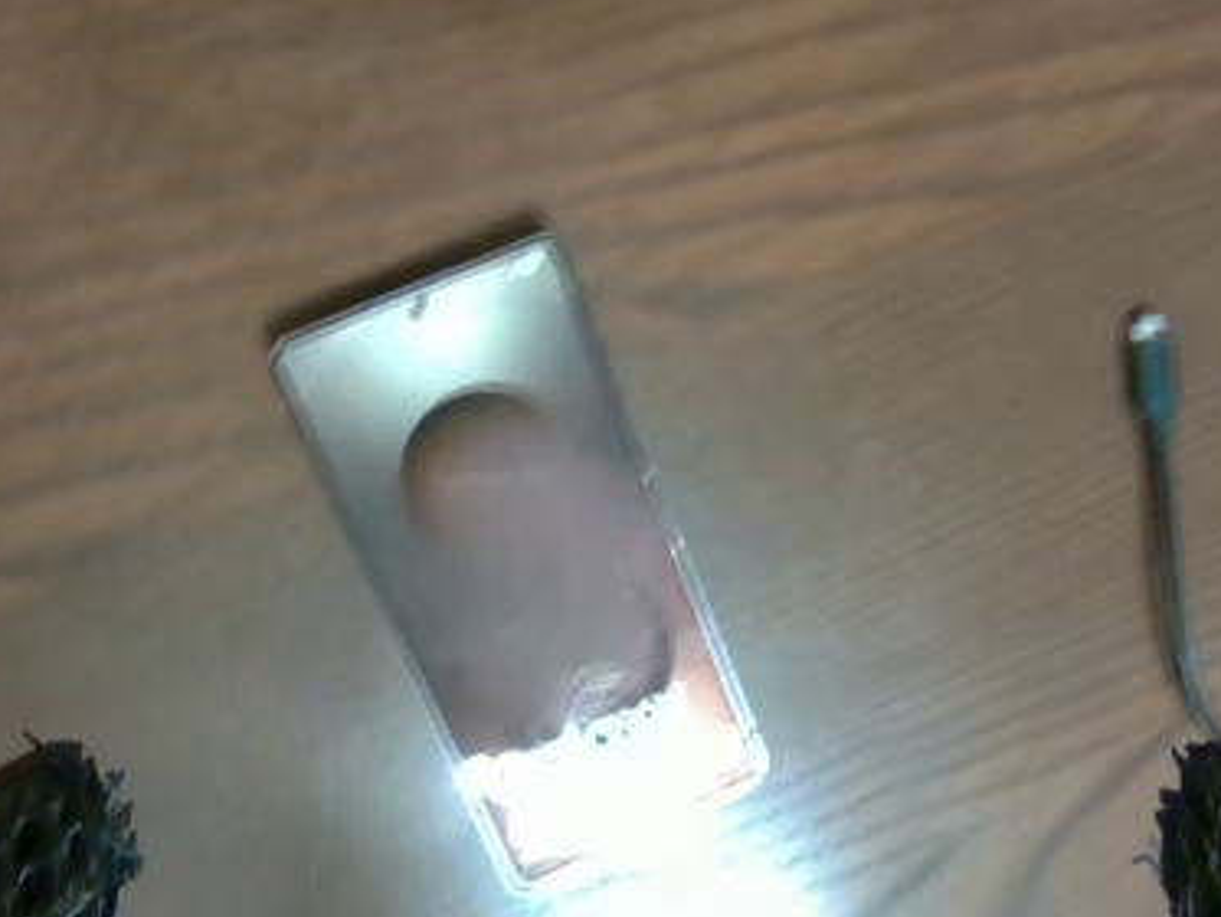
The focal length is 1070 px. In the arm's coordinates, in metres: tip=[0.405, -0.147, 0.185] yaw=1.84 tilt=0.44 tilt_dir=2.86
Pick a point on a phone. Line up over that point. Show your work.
Phone: pixel (522, 551)
Going straight down, the gripper lands at: (442, 499)
Offset right in the picture: about 0.021 m
Offset up in the picture: about -0.014 m
Picture right, in the arm's axes = (cos(yaw), sin(yaw)) = (cos(1.84), sin(1.84)) = (-0.266, 0.964)
Picture up, in the arm's axes = (-sin(yaw), cos(yaw)) = (-0.964, -0.266)
Move = offset right * picture right + offset up * picture up = 0.021 * (-0.266, 0.964) + (-0.014) * (-0.964, -0.266) = (0.008, 0.024) m
Target = tip + move = (0.405, -0.147) + (0.008, 0.024) = (0.413, -0.123) m
Distance to move = sqrt(0.008^2 + 0.024^2) = 0.025 m
Lined up before moving (within 0.02 m)? 0.025 >= 0.02, so no
